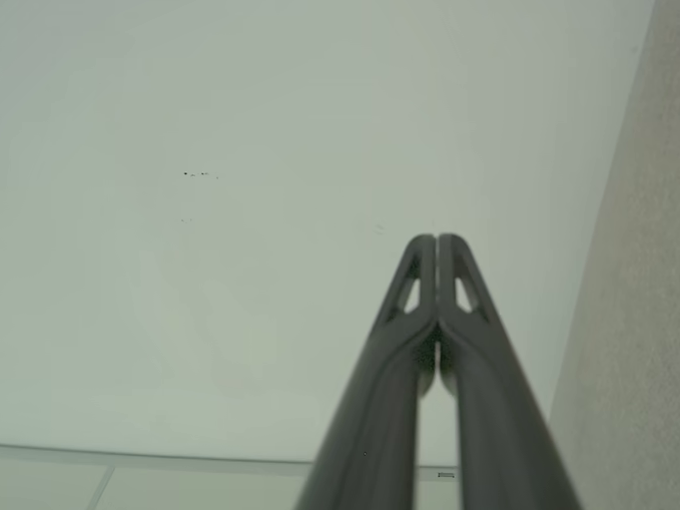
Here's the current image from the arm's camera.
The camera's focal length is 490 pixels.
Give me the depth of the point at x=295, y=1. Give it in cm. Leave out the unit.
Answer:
53.3
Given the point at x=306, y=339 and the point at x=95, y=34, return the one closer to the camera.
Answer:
point at x=95, y=34
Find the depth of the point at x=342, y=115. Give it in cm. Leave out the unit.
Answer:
60.9
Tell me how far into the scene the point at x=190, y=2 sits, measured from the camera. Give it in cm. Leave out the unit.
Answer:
55.2
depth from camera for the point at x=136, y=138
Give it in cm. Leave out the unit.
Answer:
66.8
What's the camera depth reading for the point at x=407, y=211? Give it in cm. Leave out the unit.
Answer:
68.1
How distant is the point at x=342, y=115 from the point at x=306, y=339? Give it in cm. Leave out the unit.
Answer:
39.2
